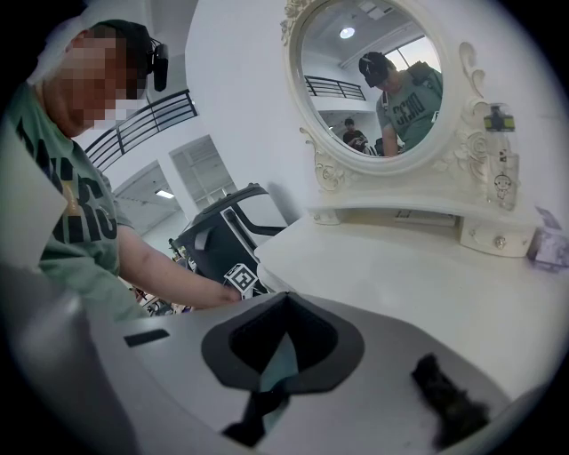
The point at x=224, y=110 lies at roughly 100.1 centimeters from the camera.
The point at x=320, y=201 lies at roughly 56.5 centimeters from the camera.
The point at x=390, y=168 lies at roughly 32.2 centimeters from the camera.
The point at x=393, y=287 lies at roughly 21.4 centimeters from the camera.
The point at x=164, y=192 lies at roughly 273.1 centimeters from the camera.
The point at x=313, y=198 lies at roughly 74.3 centimeters from the camera.
